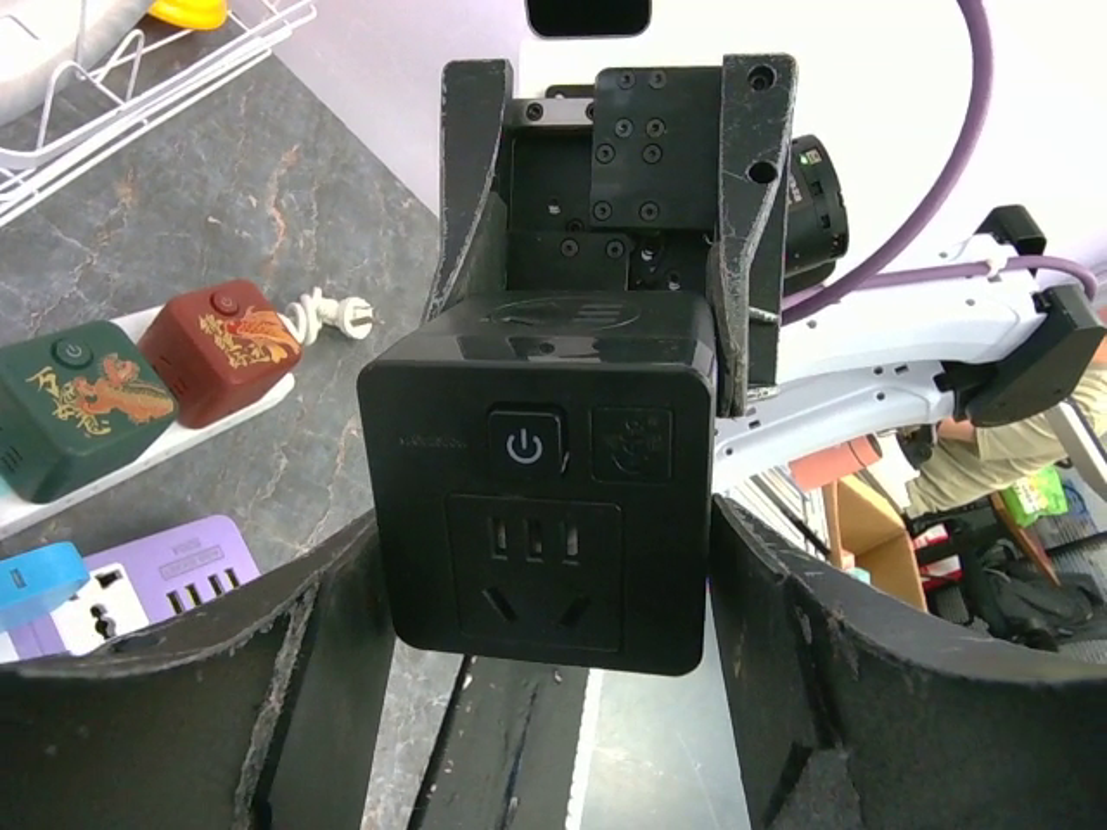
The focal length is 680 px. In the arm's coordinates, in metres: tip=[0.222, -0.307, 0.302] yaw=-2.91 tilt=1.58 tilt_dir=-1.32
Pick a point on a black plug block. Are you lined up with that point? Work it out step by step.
Black plug block: pixel (540, 424)
Spot straight below the gripper: (122, 760)
Error right in the image ≈ -0.031 m (measured parallel to the ground, though from here the point appears right of the landing spot)
Error up in the image ≈ -0.014 m (measured parallel to the ground, though from here the point appears above the landing spot)
Image right, in the arm's axes = (cos(yaw), sin(yaw)) = (cos(-2.91), sin(-2.91)) = (-0.973, -0.230)
Image up, in the arm's axes = (-sin(yaw), cos(yaw)) = (0.230, -0.973)
Move = error right * image right + error up * image up = -0.031 * (-0.973, -0.230) + (-0.014) * (0.230, -0.973) = (0.027, 0.021) m
Target = tip + move = (0.222, -0.307) + (0.027, 0.021) = (0.249, -0.286) m
Length of the move = sqrt(0.027^2 + 0.021^2) = 0.034 m
Lined up (within 0.02 m)? 0.034 >= 0.02, so no
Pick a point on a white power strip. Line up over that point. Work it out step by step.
White power strip: pixel (21, 514)
Spot straight below the gripper: (122, 760)
Error right in the image ≈ -0.086 m
Error up in the image ≈ 0.080 m
Image right, in the arm's axes = (cos(yaw), sin(yaw)) = (cos(-2.91), sin(-2.91)) = (-0.973, -0.230)
Image up, in the arm's axes = (-sin(yaw), cos(yaw)) = (0.230, -0.973)
Move = error right * image right + error up * image up = -0.086 * (-0.973, -0.230) + 0.080 * (0.230, -0.973) = (0.102, -0.058) m
Target = tip + move = (0.222, -0.307) + (0.102, -0.058) = (0.324, -0.365) m
Length of the move = sqrt(0.102^2 + (-0.058)^2) = 0.117 m
Lined up already (within 0.02 m)? 0.117 >= 0.02, so no
